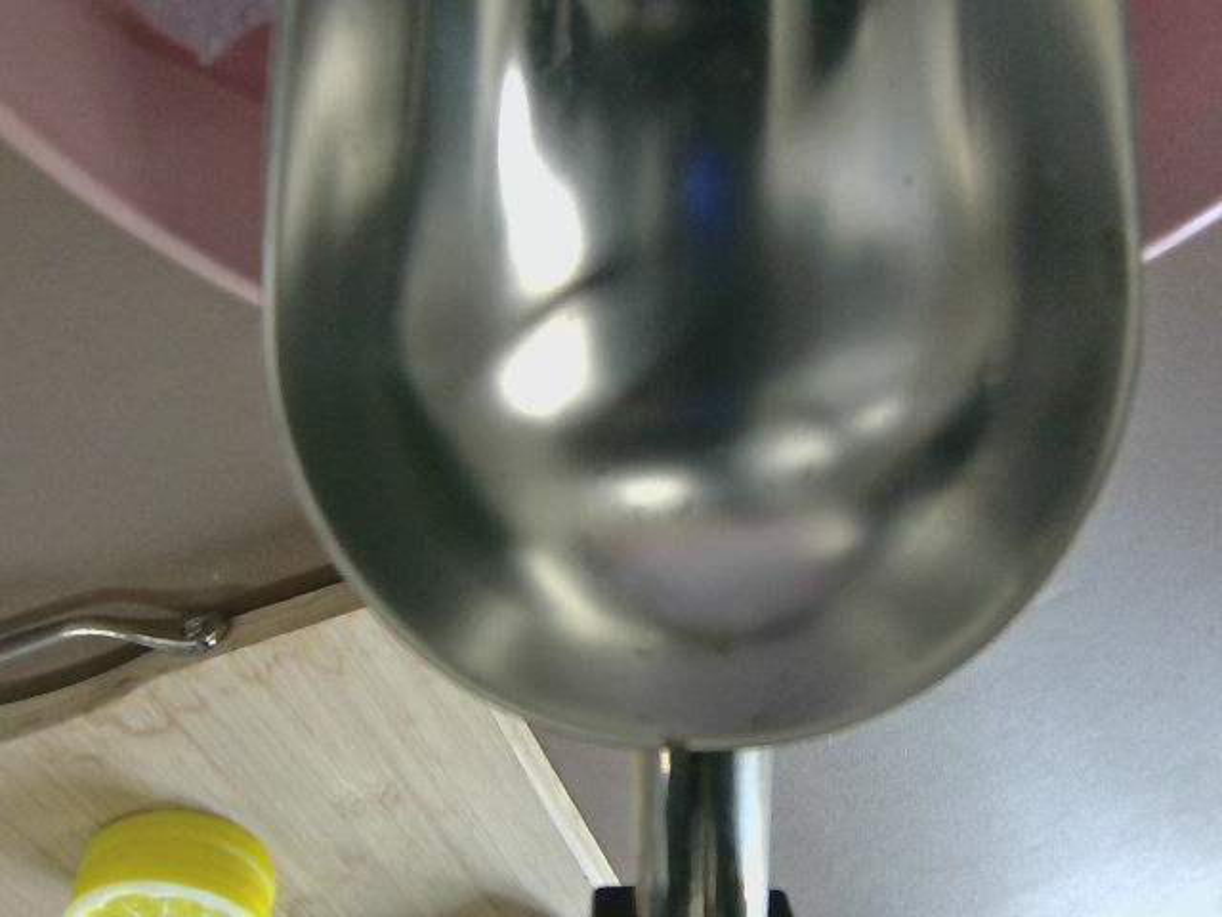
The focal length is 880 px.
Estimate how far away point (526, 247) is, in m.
0.105
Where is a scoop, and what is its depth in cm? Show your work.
Location: (701, 329)
Endpoints: (296, 458), (1106, 458)
Span in the image = 1106 − 296 = 810 px
Actual span ≈ 10.2 cm
Depth = focal length × actual span / span in the image = 880 × 10.2 / 810 = 11.1 cm
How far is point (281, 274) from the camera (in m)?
0.098
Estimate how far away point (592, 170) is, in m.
0.107
